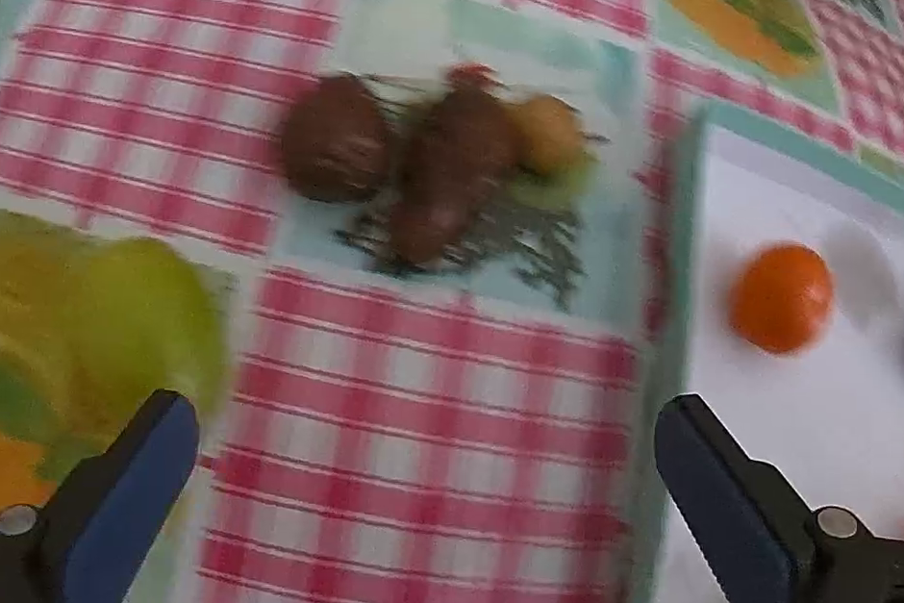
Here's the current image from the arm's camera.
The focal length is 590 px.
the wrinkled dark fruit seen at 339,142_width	33 millimetres
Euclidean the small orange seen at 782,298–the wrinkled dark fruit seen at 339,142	149 millimetres
